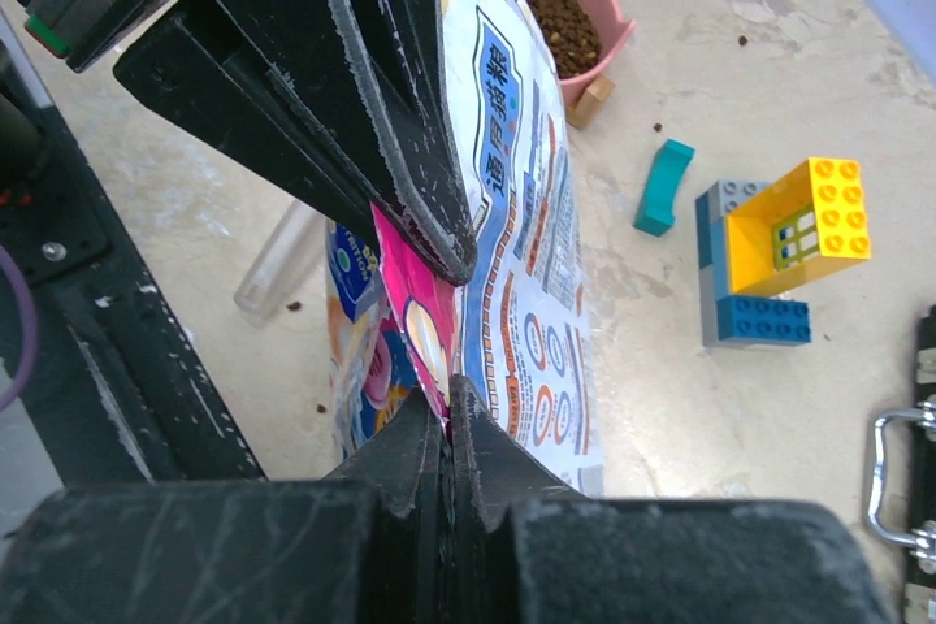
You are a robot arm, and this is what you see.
please estimate depth for the kibble @ (570, 35)
(A) 814 millimeters
(B) 452 millimeters
B
How far in the gripper's pointing direction does the pink bowl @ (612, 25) lie beyond the fingertips?
(A) 811 millimeters
(B) 395 millimeters
B
Does the pink bowl appear on the right-hand side relative to the gripper?
(A) Yes
(B) No
A
Could you work out how far sideways the hand needs to shift to line up with the kibble @ (570, 35)?
(A) left 98 millimeters
(B) right 98 millimeters
B
